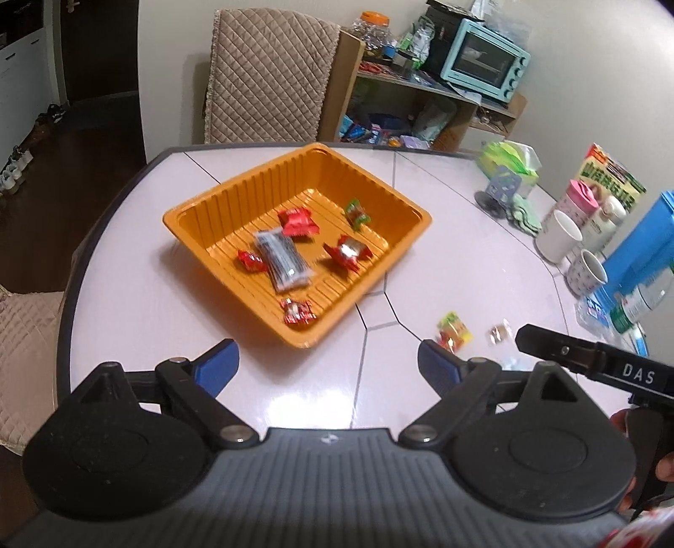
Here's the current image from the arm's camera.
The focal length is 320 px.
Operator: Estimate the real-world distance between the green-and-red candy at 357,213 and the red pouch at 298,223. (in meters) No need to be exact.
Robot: about 0.10m
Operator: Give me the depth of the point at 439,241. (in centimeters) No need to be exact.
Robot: about 49cm
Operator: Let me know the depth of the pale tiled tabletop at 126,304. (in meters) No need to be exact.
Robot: about 0.30m
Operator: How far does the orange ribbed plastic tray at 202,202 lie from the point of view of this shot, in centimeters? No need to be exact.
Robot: about 34cm
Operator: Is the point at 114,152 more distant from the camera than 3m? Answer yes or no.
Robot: no
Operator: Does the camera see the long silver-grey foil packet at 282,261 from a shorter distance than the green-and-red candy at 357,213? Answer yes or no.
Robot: yes
